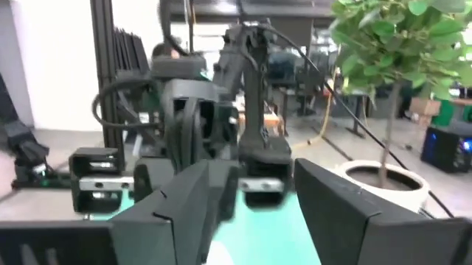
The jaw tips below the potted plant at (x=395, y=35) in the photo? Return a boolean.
True.
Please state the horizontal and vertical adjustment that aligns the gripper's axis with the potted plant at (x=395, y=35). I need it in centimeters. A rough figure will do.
It's 21 cm right and 6 cm up in the gripper's frame.
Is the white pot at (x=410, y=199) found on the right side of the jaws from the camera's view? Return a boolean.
true
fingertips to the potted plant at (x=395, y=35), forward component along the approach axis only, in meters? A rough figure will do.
About 0.25 m along the axis.
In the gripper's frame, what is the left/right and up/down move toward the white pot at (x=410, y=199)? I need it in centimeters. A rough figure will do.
The in-plane displacement from the gripper axis to the white pot at (x=410, y=199) amounts to 26 cm right and 18 cm down.
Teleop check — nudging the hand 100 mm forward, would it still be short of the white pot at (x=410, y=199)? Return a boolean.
true
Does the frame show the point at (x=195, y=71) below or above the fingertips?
The point at (x=195, y=71) appears above the fingertips in the frame.
